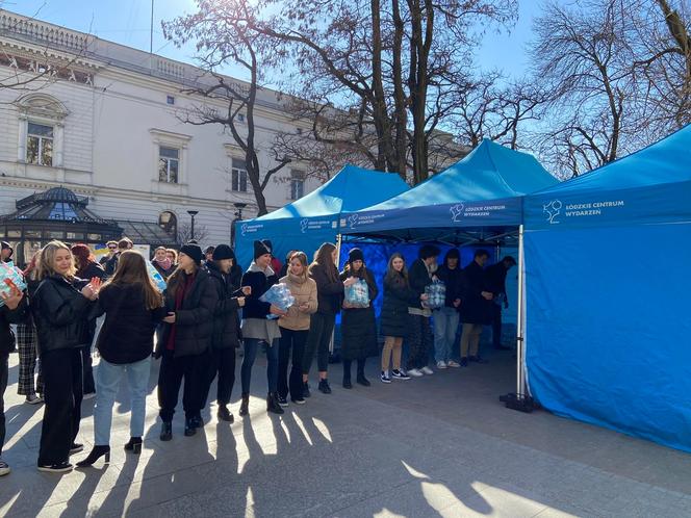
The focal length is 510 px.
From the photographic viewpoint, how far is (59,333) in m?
3.76

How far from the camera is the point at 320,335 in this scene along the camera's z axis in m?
6.17

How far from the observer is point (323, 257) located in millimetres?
6195

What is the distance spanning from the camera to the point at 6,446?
14.3 ft

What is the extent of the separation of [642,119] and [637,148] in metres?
2.82

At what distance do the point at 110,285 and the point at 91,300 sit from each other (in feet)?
0.57

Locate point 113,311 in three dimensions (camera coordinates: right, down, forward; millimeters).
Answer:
(-1789, 406, 3914)

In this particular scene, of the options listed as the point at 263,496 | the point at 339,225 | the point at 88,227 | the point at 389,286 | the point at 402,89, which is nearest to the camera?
the point at 263,496

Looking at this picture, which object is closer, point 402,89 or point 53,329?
point 53,329

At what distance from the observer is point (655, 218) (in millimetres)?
4770

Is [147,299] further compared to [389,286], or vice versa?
[389,286]

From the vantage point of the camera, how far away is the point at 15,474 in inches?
149

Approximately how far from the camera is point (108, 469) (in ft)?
13.0

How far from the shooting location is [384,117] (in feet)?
51.1

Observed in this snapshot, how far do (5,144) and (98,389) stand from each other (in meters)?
25.5

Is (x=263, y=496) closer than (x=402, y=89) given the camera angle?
Yes

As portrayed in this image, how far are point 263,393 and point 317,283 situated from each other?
5.14 ft

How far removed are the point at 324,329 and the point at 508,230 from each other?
14.8 feet

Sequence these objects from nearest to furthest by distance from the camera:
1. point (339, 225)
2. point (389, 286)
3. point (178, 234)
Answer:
point (389, 286) < point (339, 225) < point (178, 234)

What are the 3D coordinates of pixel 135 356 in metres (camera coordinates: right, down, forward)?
(-1.65, 0.77, 4.00)

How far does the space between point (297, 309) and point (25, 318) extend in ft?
8.48

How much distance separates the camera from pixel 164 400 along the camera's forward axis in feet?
15.3

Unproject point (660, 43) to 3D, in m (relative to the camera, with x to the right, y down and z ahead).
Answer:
(7.39, -5.07, 11.90)
